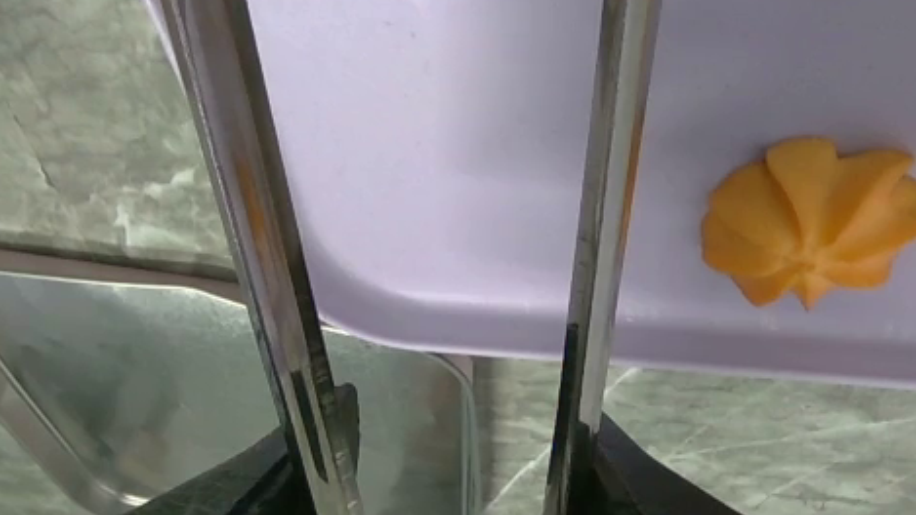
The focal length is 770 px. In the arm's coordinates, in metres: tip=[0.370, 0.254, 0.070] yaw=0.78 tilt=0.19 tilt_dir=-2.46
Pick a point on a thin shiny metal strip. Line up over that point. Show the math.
Thin shiny metal strip: at (625, 30)
Spot straight below the gripper: (453, 405)
Error right in the image: about 0.023 m
Error up in the image: about 0.080 m
Image right, in the arm's axes = (cos(yaw), sin(yaw)) = (cos(0.78), sin(0.78)) = (0.711, 0.703)
Image up, in the arm's axes = (-sin(yaw), cos(yaw)) = (-0.703, 0.711)
Move = error right * image right + error up * image up = 0.023 * (0.711, 0.703) + 0.080 * (-0.703, 0.711) = (-0.040, 0.073) m
New position = tip + move = (0.370, 0.254) + (-0.040, 0.073) = (0.330, 0.327) m
Length of the move = sqrt((-0.040)^2 + 0.073^2) = 0.083 m
Lined up to begin with (within 0.02 m)? 0.083 >= 0.02, so no
